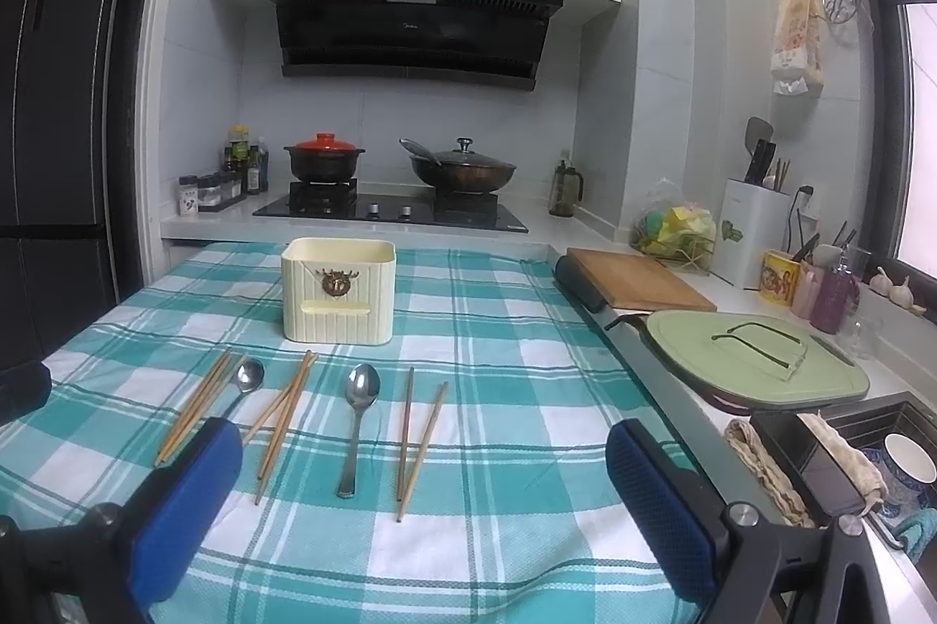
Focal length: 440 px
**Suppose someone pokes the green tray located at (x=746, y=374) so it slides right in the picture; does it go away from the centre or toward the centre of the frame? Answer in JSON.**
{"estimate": "away from the centre"}

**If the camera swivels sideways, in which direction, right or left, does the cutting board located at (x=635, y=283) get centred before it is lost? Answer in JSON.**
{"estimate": "right"}

